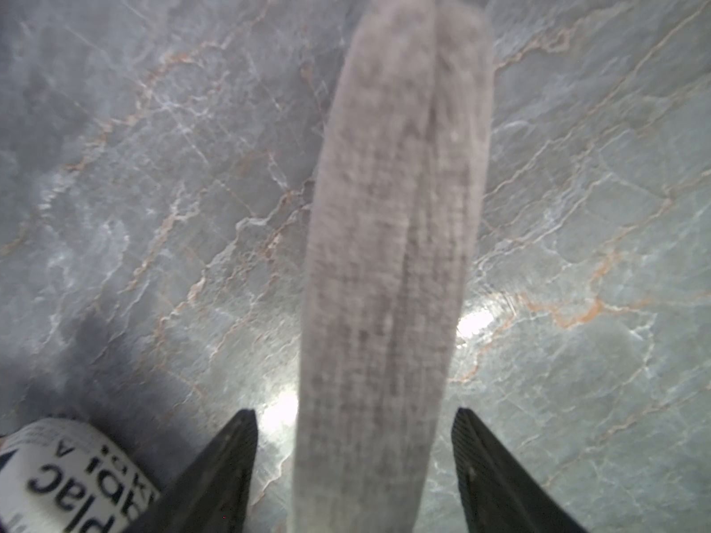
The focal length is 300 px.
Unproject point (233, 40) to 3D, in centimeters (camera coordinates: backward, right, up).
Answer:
(-9.4, -3.9, 6.8)

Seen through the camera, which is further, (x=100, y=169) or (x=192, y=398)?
(x=192, y=398)

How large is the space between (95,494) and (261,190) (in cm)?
12.4

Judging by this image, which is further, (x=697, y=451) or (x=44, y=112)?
(x=697, y=451)

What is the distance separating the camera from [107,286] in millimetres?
124

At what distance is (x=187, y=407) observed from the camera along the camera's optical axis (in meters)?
0.139

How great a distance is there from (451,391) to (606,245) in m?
0.075

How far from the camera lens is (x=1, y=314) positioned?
0.132 m

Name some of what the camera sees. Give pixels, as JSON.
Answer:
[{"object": "grey fabric glasses case", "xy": [389, 258]}]

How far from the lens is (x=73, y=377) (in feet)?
0.458

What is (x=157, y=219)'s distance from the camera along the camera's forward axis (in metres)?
0.113

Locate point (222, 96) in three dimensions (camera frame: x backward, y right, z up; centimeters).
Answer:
(-9.9, -4.5, 5.4)

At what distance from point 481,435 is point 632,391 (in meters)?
0.087

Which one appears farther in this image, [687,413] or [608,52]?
[687,413]

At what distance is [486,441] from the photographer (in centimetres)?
7.5

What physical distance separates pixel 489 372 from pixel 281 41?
13.4 centimetres

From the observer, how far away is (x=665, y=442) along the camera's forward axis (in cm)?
12.5

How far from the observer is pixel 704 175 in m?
0.095
